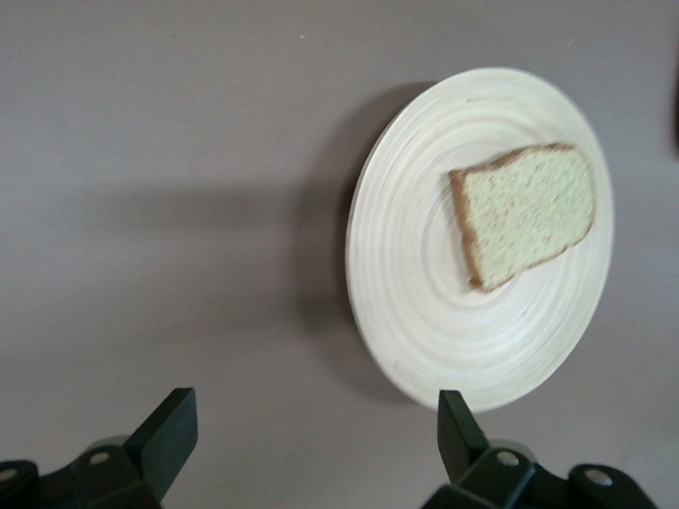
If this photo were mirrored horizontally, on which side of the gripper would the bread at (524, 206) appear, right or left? Left
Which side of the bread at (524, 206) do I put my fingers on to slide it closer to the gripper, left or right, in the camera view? Right
